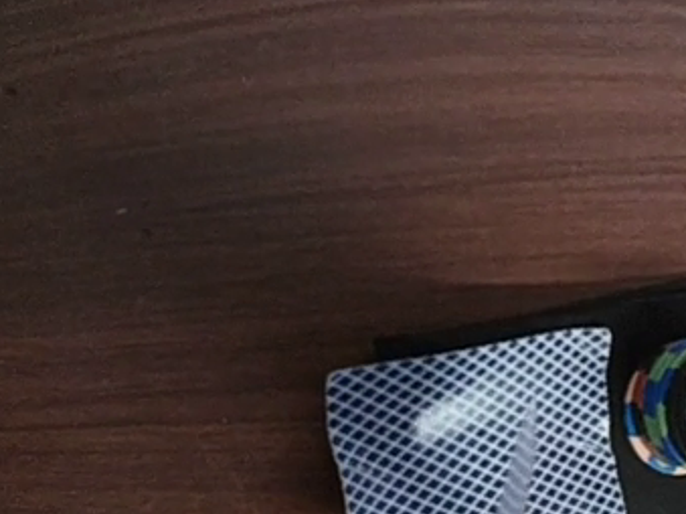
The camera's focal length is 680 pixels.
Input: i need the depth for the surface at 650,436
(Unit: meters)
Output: 0.175 m
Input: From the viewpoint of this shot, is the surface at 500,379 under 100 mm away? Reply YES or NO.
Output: NO
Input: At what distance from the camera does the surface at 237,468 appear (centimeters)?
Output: 18.1 cm
